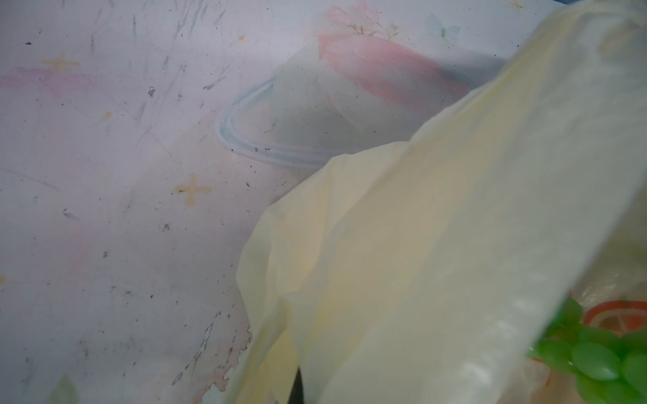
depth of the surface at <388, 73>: 22.5 centimeters
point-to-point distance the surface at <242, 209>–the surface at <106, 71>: 14.5 centimeters
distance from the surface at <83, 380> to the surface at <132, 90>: 18.1 centimeters
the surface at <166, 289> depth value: 14.4 centimeters
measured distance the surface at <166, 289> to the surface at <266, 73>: 17.6 centimeters
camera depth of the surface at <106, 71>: 17.3 centimeters
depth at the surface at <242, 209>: 16.5 centimeters
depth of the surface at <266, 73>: 19.9 centimeters
